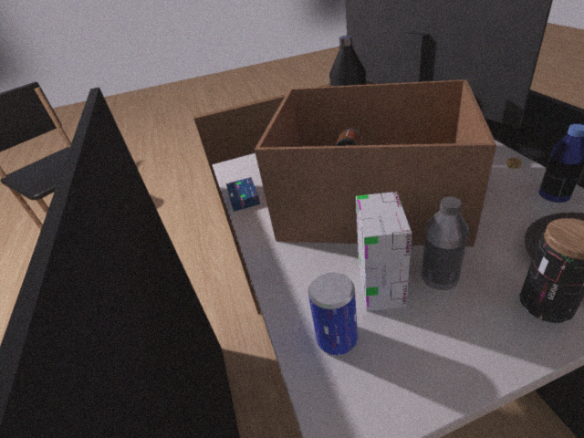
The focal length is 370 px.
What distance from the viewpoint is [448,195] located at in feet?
2.087

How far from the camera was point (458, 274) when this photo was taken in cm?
61.3

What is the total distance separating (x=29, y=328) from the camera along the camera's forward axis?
343 millimetres

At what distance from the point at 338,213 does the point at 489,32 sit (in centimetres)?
51.1

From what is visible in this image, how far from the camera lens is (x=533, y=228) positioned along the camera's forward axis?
69.1cm

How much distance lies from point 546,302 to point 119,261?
68.1 centimetres

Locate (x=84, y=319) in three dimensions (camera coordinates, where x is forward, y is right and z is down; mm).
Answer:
(451, -242, 118)

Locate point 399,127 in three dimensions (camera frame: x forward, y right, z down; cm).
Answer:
(87.9, 26.0, -22.2)

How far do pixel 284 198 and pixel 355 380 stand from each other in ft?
1.142

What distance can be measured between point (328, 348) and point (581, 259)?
0.366 metres

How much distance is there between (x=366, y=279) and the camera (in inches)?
22.49

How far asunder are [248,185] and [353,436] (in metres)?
0.618

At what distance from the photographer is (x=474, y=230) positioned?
0.671 m

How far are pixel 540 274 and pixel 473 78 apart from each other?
52.6cm

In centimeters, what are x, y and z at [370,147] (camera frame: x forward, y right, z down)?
(61.0, 13.2, -12.0)

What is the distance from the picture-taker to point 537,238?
2.205 feet

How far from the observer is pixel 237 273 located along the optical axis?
1.946 metres

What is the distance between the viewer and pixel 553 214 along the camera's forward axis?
71.1cm
